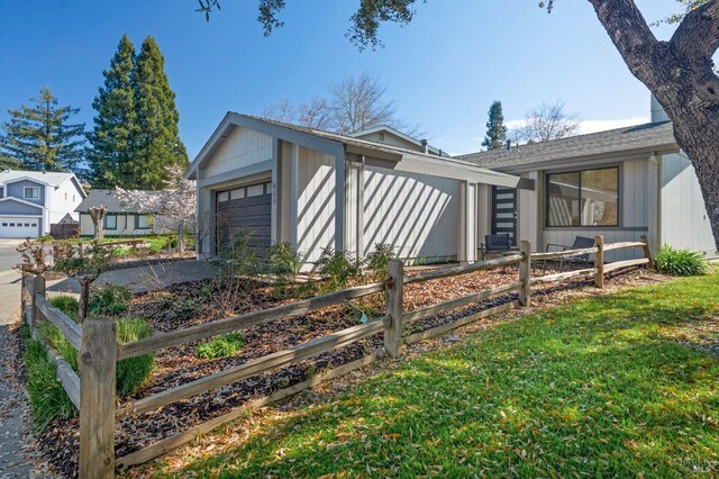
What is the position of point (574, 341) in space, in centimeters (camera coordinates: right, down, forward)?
(240, 114, 432)

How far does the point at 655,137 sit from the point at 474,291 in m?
6.92

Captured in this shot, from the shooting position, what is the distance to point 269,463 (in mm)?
2408

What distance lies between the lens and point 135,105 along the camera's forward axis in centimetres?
3331

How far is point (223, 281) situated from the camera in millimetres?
6969

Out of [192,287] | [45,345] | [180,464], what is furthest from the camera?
[192,287]

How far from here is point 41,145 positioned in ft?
143

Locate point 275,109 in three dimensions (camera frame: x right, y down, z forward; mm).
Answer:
(-6213, -9632, 28672)

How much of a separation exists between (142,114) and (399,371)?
3744 centimetres

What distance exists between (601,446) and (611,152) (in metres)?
9.28

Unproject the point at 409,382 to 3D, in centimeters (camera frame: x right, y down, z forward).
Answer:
(45, 129, 347)

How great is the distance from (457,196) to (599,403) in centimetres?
932

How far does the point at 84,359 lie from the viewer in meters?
2.26

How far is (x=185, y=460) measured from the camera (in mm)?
2553

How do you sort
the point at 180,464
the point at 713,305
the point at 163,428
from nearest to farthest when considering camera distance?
1. the point at 180,464
2. the point at 163,428
3. the point at 713,305

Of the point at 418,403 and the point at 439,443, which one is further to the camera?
the point at 418,403

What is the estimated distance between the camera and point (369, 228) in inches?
382

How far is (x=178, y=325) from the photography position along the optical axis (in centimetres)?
563

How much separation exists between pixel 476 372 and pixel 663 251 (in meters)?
8.08

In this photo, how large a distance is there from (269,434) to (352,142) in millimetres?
5522

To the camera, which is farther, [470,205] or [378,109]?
[378,109]

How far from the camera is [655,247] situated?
910cm

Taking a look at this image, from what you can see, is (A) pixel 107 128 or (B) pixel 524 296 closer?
(B) pixel 524 296
